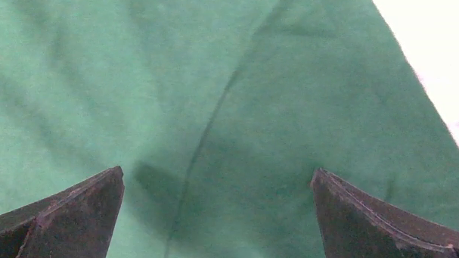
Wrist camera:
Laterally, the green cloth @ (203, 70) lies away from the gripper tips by 6 millimeters to the left.
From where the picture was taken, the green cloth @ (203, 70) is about 149 millimeters away.
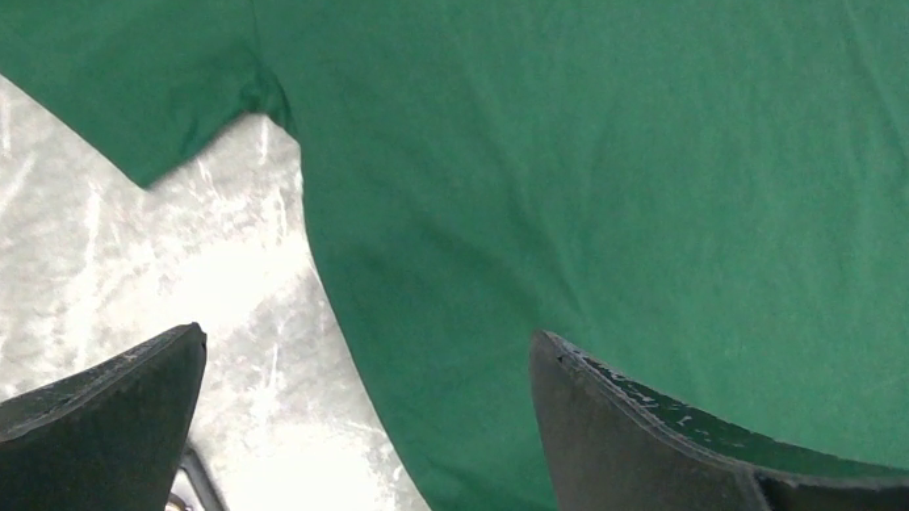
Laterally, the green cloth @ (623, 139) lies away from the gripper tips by 149 millimeters to the right.
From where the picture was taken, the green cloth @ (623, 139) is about 346 millimeters away.
